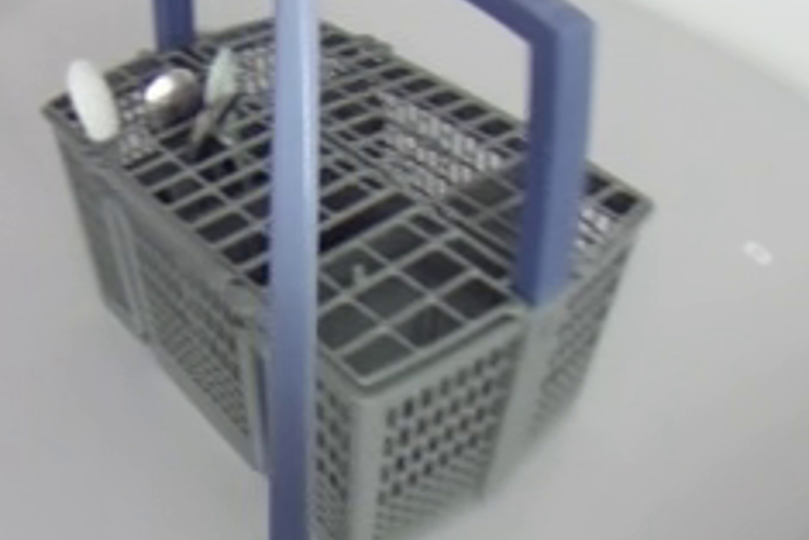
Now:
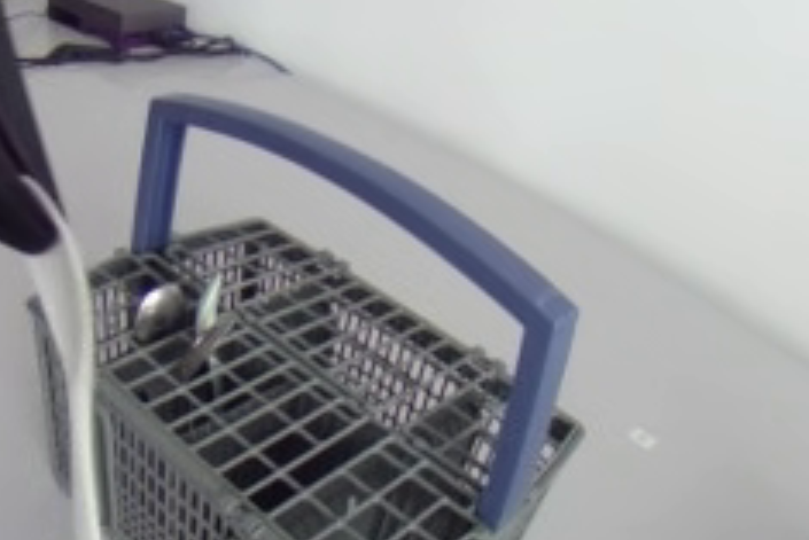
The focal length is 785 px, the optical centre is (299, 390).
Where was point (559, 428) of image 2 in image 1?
[619, 197]
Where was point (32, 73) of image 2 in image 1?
out of view
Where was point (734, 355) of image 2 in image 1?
out of view
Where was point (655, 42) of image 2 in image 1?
out of view
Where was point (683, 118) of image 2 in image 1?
out of view
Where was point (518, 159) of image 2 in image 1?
out of view
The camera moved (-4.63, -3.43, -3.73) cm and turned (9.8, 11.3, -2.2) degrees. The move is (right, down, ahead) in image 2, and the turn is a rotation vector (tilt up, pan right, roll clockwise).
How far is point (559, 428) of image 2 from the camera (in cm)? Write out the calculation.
Same point in image 1: (619, 197)
Lens distortion: too large to triangulate
Estimated depth ≈ 32.7 cm
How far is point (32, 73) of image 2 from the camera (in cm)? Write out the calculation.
Same point in image 1: out of view, so can't triangulate
Estimated depth ≈ 92.9 cm
